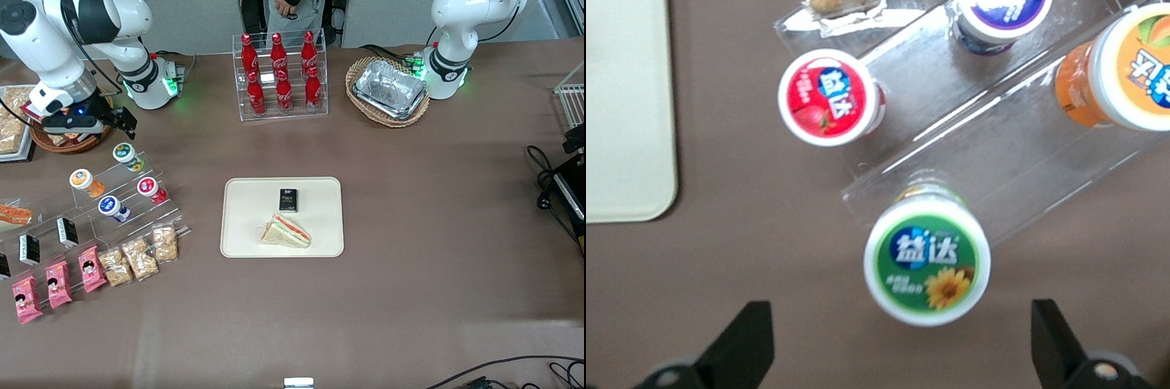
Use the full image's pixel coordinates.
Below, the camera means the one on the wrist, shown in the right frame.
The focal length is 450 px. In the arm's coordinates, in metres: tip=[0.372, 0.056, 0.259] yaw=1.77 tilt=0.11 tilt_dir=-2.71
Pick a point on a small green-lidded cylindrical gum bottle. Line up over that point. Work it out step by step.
Small green-lidded cylindrical gum bottle: pixel (927, 261)
Spot straight below the gripper: (913, 275)
Error right in the picture ≈ 0.006 m
Error up in the picture ≈ 0.006 m
Picture right, in the arm's axes = (cos(yaw), sin(yaw)) = (cos(1.77), sin(1.77)) = (-0.198, 0.980)
Picture up, in the arm's axes = (-sin(yaw), cos(yaw)) = (-0.980, -0.198)
Move = error right × picture right + error up × picture up = 0.006 × (-0.198, 0.980) + 0.006 × (-0.980, -0.198) = (-0.007, 0.005) m
New position = tip + move = (0.372, 0.056) + (-0.007, 0.005) = (0.365, 0.061) m
Distance to move = √((-0.007)² + 0.005²) = 0.009 m
Already lined up (within 0.02 m)? 0.009 < 0.02, so yes
